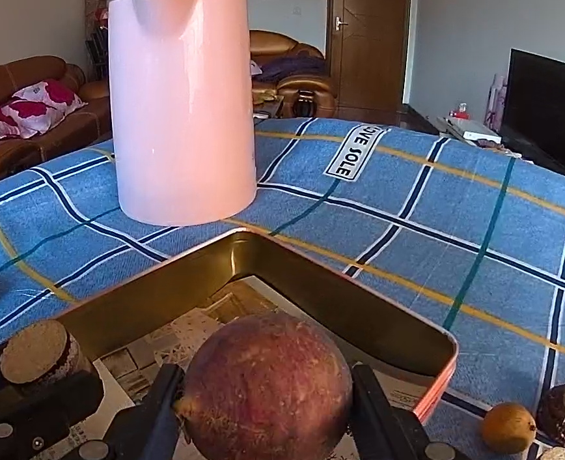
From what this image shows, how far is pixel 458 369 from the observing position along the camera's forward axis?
0.203 meters

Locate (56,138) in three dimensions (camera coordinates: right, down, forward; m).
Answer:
(-1.290, -0.561, 2.016)

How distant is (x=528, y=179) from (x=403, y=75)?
13.878ft

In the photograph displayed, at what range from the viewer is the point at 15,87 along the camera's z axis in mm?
2285

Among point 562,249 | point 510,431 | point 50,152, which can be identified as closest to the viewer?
point 510,431

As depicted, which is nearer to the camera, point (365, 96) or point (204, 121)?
point (204, 121)

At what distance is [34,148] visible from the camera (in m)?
1.815

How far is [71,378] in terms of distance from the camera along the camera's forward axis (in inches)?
4.77

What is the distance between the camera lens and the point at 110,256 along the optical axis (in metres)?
0.287

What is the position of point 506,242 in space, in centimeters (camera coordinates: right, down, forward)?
(19.3, 0.7, 30.7)

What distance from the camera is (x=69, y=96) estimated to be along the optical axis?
2565 millimetres

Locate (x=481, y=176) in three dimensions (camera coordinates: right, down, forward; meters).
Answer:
(0.191, -0.055, 0.351)

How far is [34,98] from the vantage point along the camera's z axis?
2281mm

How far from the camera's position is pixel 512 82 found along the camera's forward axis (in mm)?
1712

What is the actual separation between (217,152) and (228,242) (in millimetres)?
117

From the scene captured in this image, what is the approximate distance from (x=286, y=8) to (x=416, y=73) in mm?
1501

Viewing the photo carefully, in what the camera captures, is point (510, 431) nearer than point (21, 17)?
Yes

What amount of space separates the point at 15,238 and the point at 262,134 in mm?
301

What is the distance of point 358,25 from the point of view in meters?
3.805

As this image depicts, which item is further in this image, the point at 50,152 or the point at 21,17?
the point at 21,17

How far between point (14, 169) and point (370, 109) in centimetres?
358.2

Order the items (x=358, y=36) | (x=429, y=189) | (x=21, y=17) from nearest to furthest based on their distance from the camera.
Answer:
(x=429, y=189) → (x=21, y=17) → (x=358, y=36)

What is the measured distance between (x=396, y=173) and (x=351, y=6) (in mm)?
4098
